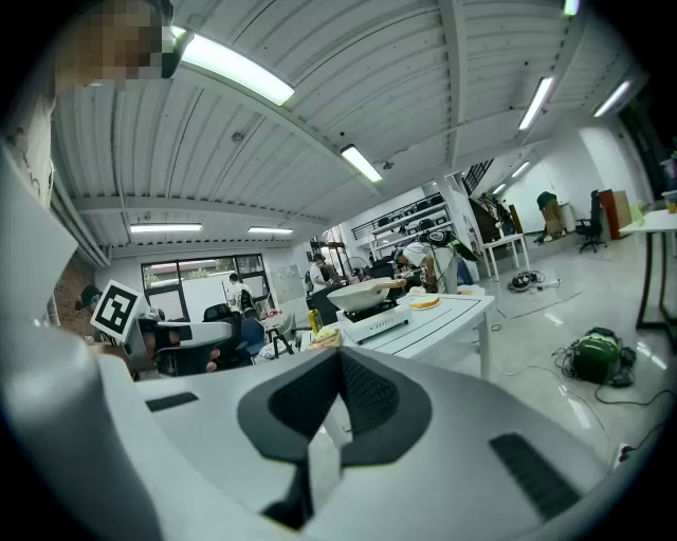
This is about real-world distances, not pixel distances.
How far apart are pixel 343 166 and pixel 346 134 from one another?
0.502m

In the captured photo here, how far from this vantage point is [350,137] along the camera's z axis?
76.42 inches

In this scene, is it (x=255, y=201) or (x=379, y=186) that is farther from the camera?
(x=379, y=186)

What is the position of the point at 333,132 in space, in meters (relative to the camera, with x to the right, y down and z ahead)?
(-0.053, -1.820, 1.776)

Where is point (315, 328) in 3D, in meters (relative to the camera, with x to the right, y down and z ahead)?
(-0.107, 0.297, 0.747)

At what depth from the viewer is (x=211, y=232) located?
324.3 centimetres

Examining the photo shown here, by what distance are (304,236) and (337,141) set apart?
3.156 meters

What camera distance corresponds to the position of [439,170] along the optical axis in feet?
10.065

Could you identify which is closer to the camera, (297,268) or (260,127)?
(260,127)

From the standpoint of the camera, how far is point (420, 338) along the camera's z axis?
46.0cm

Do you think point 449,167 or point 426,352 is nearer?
point 426,352

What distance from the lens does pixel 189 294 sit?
3.144 m

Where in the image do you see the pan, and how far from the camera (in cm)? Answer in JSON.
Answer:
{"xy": [364, 294], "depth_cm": 58.2}

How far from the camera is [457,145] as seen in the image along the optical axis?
82.91 inches

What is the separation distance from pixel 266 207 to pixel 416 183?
139.56 inches

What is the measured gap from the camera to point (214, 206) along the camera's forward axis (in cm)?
227.6

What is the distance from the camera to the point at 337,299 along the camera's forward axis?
647mm

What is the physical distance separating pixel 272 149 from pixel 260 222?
2.262 m
